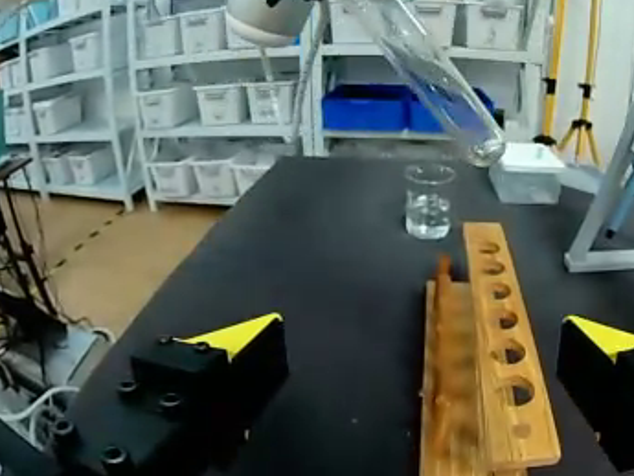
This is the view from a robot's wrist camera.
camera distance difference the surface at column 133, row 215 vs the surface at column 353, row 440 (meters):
2.21
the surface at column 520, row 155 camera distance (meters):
0.56
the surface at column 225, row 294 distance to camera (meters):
0.42
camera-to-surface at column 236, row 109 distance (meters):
2.06
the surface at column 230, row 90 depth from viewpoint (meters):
2.00
